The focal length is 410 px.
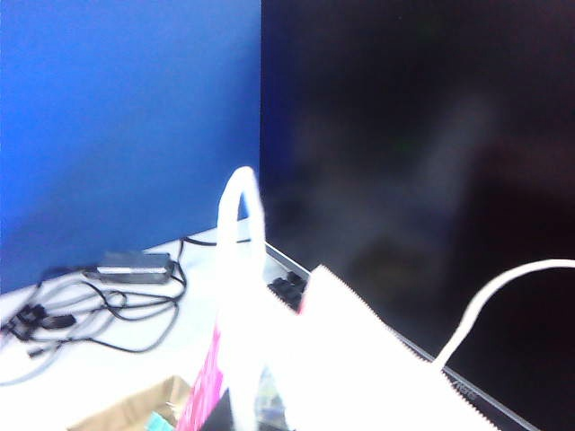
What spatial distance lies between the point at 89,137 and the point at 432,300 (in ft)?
1.718

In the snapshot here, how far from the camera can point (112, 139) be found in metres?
0.628

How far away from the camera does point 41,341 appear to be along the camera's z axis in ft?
1.859

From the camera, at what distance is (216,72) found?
67.7cm

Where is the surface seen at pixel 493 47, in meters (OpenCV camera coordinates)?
(0.136, -0.113, 0.278)

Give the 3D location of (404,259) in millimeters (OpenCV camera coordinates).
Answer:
(107, 44, 392)

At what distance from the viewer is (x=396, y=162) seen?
1.188 ft

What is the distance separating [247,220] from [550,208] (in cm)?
63.4

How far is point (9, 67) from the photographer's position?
512mm

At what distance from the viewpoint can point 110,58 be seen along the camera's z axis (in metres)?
0.575

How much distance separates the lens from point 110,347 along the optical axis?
56.8 centimetres

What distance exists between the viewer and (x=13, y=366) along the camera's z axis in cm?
53.2

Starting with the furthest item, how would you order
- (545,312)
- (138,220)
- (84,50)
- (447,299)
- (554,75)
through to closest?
(138,220) → (84,50) → (447,299) → (545,312) → (554,75)

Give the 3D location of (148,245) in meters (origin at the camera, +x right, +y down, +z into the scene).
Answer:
(-0.266, 0.058, 0.757)

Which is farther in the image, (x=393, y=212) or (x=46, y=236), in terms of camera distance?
(x=46, y=236)

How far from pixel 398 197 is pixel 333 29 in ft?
0.529

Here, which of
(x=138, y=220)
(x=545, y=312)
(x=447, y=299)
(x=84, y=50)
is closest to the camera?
(x=545, y=312)

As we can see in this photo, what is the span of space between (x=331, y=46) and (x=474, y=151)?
15.9cm

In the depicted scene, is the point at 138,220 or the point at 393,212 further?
the point at 138,220

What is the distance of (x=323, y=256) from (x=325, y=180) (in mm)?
95

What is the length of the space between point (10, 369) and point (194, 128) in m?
0.436

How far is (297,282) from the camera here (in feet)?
2.130

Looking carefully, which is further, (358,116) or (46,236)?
(46,236)
